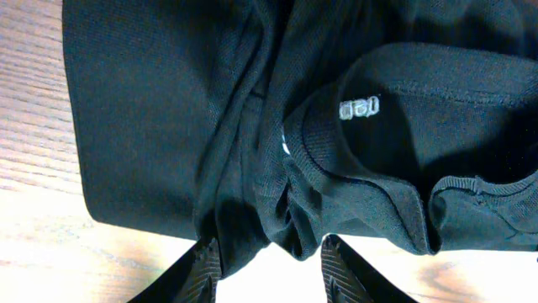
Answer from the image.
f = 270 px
Query: Against the white logo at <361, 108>, is the black fabric at <204, 77> positioned right or left in this shot?
Options: left | right
Result: left
Query: Would the fingertips stop short of being level with the black fabric at <204, 77> if the gripper moved 0.071 meters the way it points?
Options: Yes | No
Result: No
